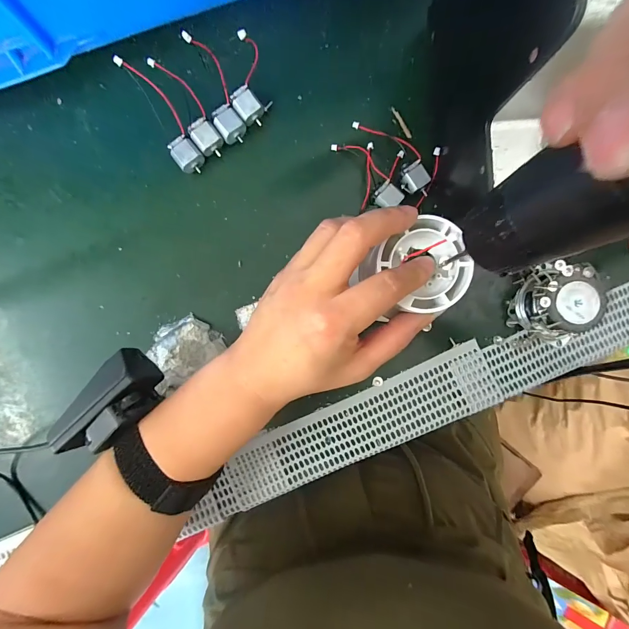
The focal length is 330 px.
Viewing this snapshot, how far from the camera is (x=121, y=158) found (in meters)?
0.266

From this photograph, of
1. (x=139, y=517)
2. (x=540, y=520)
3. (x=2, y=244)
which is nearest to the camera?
(x=139, y=517)

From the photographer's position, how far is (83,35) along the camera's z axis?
0.229m

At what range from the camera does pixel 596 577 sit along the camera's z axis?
0.675m

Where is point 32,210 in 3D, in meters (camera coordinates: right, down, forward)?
(-0.228, -0.084, 0.264)

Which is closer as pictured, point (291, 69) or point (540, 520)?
point (291, 69)

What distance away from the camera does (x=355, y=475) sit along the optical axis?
1.024ft

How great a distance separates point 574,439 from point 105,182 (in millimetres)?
930

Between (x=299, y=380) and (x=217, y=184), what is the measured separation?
180mm

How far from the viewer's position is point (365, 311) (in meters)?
0.157

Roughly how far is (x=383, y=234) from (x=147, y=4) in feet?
0.789

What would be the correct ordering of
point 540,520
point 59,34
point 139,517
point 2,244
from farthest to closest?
point 540,520 > point 2,244 > point 59,34 > point 139,517

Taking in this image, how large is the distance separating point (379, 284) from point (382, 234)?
0.084 feet

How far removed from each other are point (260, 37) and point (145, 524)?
362mm

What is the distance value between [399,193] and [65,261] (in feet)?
0.883

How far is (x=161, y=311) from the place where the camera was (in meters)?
0.266

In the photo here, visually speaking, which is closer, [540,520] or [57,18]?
[57,18]

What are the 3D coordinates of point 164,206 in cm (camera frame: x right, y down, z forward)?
(-12.2, -8.8, 26.5)

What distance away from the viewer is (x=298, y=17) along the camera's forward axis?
26.3 centimetres

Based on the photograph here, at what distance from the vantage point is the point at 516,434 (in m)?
0.806

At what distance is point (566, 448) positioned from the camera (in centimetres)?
71.6

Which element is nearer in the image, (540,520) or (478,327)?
(478,327)

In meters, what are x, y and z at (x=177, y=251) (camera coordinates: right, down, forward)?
(-0.111, -0.052, 0.266)
